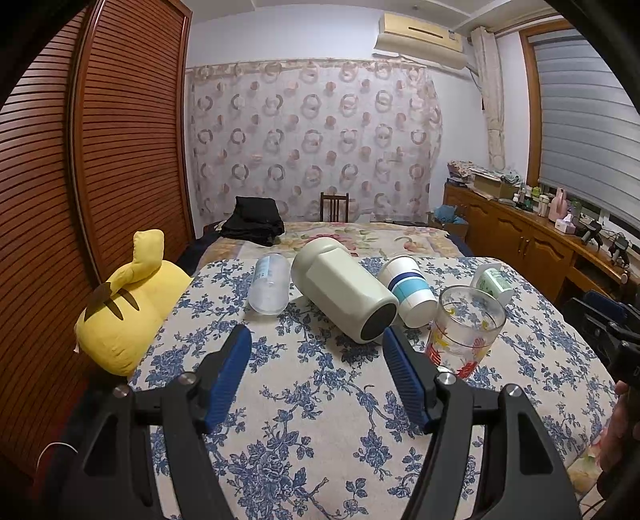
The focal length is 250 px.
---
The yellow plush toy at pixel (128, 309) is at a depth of 45.9 centimeters.
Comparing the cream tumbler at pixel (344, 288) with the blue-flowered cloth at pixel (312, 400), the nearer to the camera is the blue-flowered cloth.
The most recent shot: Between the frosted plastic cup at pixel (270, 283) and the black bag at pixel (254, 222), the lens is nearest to the frosted plastic cup.
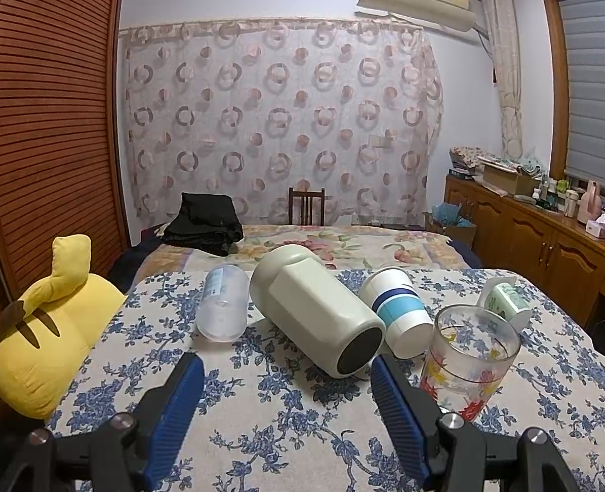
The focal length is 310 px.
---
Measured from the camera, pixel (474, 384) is 15.8 centimeters away.
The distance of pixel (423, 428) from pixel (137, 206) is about 239.1 centimeters.
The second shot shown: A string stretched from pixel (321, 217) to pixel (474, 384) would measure 209.7 centimeters.
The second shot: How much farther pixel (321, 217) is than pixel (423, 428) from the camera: 216.6 centimeters.
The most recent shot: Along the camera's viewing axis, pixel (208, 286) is 32.9 centimeters out.
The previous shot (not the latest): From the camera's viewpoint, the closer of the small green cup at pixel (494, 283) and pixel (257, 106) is the small green cup at pixel (494, 283).
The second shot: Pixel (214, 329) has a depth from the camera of 30.6 centimeters.
